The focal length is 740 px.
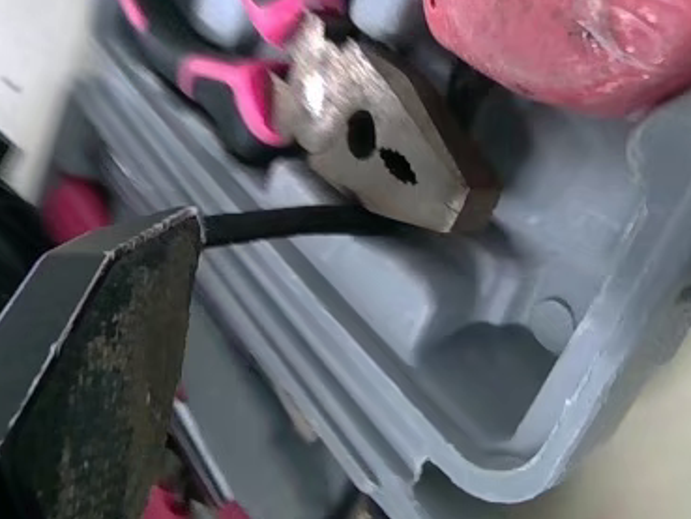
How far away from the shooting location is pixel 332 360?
0.441 ft

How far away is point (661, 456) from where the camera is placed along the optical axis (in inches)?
4.05

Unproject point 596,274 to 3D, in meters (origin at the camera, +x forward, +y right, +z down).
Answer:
(0.099, 0.034, 0.002)

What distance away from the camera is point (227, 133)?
157 millimetres

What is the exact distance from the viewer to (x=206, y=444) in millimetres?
168

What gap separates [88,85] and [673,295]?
0.171 meters

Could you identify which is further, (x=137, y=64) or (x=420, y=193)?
(x=137, y=64)

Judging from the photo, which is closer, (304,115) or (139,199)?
(304,115)

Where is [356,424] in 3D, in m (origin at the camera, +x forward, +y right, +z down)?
(0.128, 0.002, 0.028)

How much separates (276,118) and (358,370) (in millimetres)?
51

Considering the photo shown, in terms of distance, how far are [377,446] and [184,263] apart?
0.049 m

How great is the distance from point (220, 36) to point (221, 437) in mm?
92

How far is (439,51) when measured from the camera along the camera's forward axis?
0.386 ft

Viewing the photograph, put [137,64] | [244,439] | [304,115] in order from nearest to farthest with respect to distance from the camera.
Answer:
[304,115] → [244,439] → [137,64]

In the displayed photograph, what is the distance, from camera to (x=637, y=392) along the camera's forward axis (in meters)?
0.097

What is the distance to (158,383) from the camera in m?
0.086

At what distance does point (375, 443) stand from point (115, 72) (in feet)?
0.407

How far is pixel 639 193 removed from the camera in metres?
0.091

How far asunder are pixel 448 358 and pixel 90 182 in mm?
145

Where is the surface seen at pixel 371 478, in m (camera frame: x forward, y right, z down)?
(0.124, 0.004, 0.036)

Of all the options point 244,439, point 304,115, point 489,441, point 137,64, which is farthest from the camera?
point 137,64

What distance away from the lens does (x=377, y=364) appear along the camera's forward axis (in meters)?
0.123
